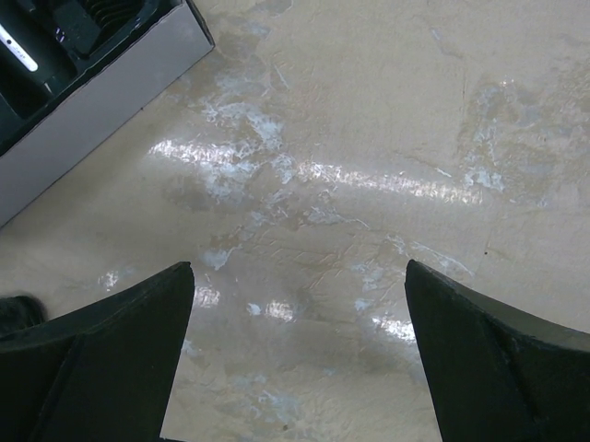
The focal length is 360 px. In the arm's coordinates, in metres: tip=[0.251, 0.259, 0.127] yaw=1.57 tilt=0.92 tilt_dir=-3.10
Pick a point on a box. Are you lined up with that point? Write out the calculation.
Box: at (92, 100)
Where the gripper would land if lowered straight down: (309, 258)
Offset right in the picture ≈ -0.132 m
Offset up in the picture ≈ 0.098 m
Picture right, in the arm's axes = (cos(yaw), sin(yaw)) = (cos(1.57), sin(1.57)) = (0.001, 1.000)
Picture up, in the arm's axes = (-sin(yaw), cos(yaw)) = (-1.000, 0.001)
Move = offset right · picture right + offset up · picture up = -0.132 · (0.001, 1.000) + 0.098 · (-1.000, 0.001) = (-0.098, -0.132) m
New position = tip + move = (0.251, 0.259) + (-0.098, -0.132) = (0.153, 0.127) m
Length of the move = √((-0.098)² + (-0.132)²) = 0.164 m
Lined up (within 0.02 m)? 0.164 ≥ 0.02, so no
